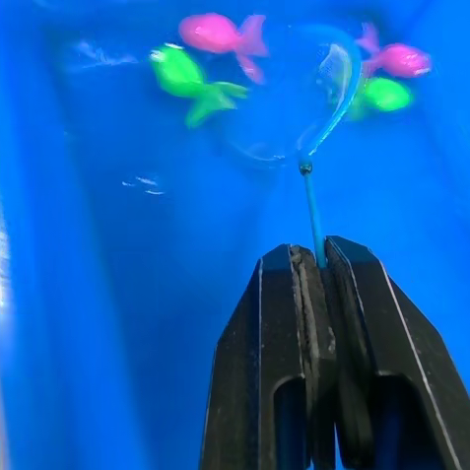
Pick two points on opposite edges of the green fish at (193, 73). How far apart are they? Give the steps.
Actual size ≈ 3.2 cm
Endpoints: (175, 45), (218, 110)
Size in the image = √((218 − 175)² + (110 − 45)²) = 78 px
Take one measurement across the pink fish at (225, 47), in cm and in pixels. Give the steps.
Actual size ≈ 3.2 cm
Endpoints: (193, 46), (266, 49)
Size in the image = √((266 − 193)² + (49 − 46)²) = 73 px
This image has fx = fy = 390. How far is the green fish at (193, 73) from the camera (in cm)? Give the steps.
Distance = focal length × actual size ÷ size in the image = 390 × 3.2 ÷ 78 = 16.0 cm
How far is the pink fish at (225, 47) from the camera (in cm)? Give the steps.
Distance = focal length × actual size ÷ size in the image = 390 × 3.2 ÷ 73 = 17.1 cm
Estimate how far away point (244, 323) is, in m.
0.065
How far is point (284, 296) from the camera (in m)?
0.068
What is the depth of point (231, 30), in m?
0.169
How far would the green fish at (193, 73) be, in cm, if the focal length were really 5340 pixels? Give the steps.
Distance = focal length × actual size ÷ size in the image = 5340 × 3.2 ÷ 78 = 219.1 cm
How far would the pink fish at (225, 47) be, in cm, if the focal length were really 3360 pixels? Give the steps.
Distance = focal length × actual size ÷ size in the image = 3360 × 3.2 ÷ 73 = 147.3 cm
